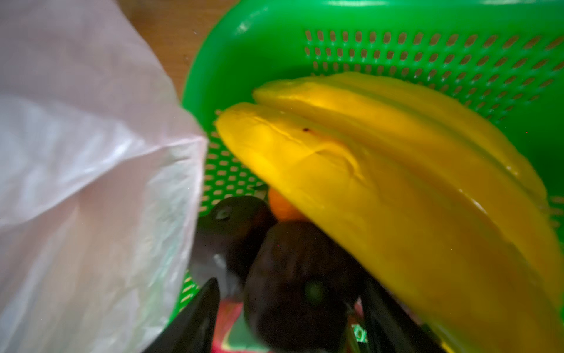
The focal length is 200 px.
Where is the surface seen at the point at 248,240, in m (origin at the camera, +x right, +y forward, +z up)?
(-0.023, 0.114, -0.036)

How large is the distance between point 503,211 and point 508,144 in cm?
4.6

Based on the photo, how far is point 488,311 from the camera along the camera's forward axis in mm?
57

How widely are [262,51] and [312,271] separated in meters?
0.123

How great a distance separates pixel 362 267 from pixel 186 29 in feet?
1.040

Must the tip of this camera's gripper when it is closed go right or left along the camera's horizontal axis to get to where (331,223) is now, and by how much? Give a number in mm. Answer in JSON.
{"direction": "right", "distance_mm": 17}

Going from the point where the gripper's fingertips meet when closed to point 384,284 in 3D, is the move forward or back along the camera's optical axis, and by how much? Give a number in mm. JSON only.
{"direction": "back", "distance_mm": 27}

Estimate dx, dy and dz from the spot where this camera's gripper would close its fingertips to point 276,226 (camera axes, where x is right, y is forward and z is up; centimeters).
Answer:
(-0.5, 0.2, 2.7)

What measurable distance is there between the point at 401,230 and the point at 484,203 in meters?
0.036

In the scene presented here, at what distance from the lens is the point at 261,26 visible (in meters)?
0.116

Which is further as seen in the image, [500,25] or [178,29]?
[178,29]

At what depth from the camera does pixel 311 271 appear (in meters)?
0.078

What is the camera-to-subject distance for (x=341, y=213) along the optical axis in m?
0.068

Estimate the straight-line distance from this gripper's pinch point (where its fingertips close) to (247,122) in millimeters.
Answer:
76

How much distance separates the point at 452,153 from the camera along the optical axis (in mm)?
76

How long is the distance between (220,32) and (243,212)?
10.3 cm

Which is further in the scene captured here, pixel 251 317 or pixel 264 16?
pixel 264 16

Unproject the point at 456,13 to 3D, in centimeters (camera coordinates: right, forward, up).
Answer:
(7.3, 8.6, 6.6)

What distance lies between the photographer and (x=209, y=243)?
110 mm

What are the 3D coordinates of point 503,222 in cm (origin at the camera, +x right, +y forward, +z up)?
(7.5, 6.8, -1.6)

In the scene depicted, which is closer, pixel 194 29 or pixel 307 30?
pixel 307 30

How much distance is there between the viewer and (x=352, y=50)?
0.387 feet

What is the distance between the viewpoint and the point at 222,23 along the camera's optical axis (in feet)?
0.386

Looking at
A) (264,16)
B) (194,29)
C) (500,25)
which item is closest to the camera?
(500,25)

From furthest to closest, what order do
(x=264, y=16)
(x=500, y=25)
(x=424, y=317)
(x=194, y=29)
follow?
(x=194, y=29) > (x=264, y=16) > (x=500, y=25) > (x=424, y=317)

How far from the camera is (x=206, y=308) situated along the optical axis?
80 mm
